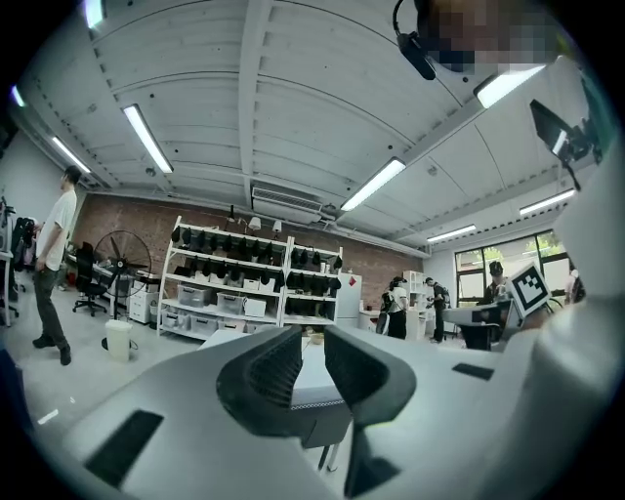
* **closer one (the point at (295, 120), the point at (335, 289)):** point at (295, 120)
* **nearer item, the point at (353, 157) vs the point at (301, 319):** point at (353, 157)
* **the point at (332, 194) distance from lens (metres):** 2.88
